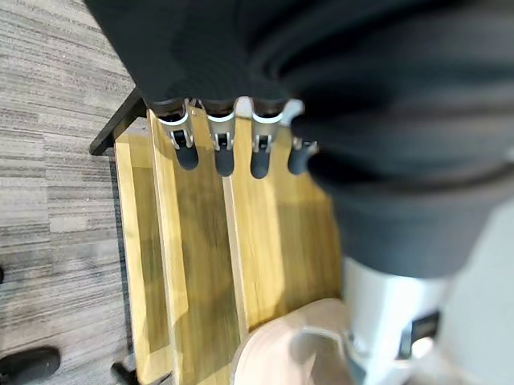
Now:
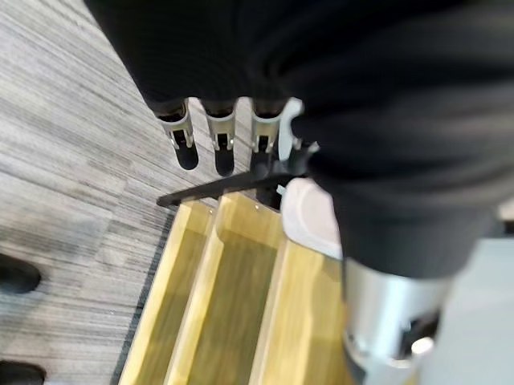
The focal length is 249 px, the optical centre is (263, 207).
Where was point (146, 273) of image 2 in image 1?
[114, 227]
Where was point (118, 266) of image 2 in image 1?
[81, 231]
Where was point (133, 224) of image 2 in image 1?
[75, 183]
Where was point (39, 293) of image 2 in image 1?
[10, 283]
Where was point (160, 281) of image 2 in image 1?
[130, 231]
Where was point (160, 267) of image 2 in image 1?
[124, 217]
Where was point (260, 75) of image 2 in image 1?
on the gripper
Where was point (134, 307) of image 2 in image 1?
[117, 262]
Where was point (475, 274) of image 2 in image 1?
hidden
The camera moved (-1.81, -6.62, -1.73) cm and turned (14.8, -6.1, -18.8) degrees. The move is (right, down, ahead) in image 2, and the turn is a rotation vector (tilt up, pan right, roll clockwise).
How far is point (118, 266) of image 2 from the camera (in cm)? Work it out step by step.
Same point in image 1: (81, 231)
Lens distortion: small
With the camera's turn undone = (81, 231) rotated by (-14.8, 6.1, 18.8) degrees = (106, 239)
Shift in y = 239 - 266 = -27 px
Pixels from centre = 239 - 207 = 32 px
Depth = (focal length * move down - pixels from centre * move ahead) / shift = (249 * (-6.62) - 32 * (-1.73)) / (-27) = (-1648.38 - (-55.36)) / (-27) = -1593.02 / (-27) = 59.0 cm
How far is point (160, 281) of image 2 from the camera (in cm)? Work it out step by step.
Same point in image 1: (130, 231)
Lens distortion: small
With the camera's turn undone = (130, 231) rotated by (-14.8, 6.1, 18.8) degrees = (147, 254)
Shift in y = 254 - 281 = -27 px
Pixels from centre = 254 - 207 = 47 px
Depth = (focal length * move down - pixels from centre * move ahead) / shift = (249 * (-6.62) - 47 * (-1.73)) / (-27) = (-1648.38 - (-81.31)) / (-27) = -1567.07 / (-27) = 58.0 cm
